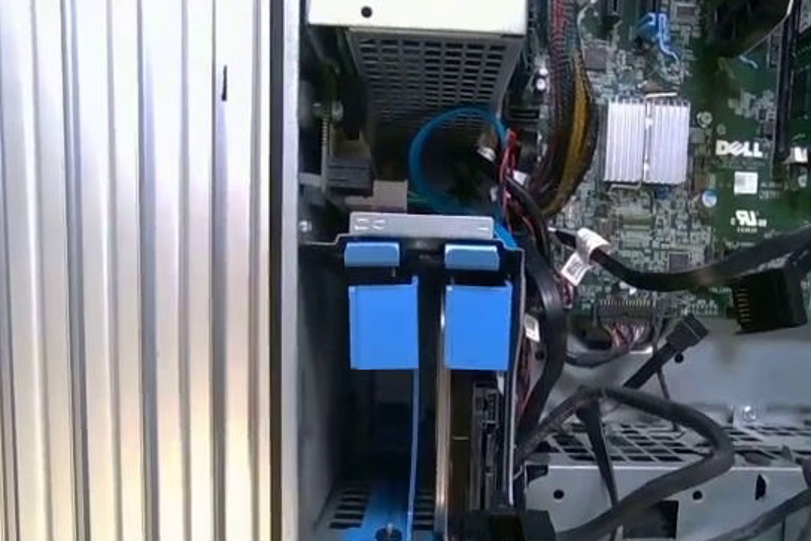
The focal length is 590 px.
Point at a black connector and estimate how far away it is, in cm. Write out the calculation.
Position in the image: (768, 297)
Edge pixels: (763, 271), (773, 330)
Apparent size = sqrt((773 - 763)^2 + (330 - 271)^2) = 60 px
Physical size: about 1.4 cm
Depth = focal length * physical size / apparent size = 590 * 1.4 / 60 = 13.8 cm
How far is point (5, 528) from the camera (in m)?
0.333
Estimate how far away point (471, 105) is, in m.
0.224
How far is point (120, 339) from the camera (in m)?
0.329
